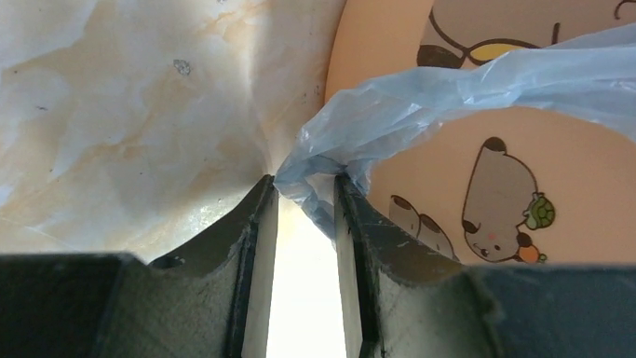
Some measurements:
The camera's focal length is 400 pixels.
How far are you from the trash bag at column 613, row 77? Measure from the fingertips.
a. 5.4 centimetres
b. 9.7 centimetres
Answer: b. 9.7 centimetres
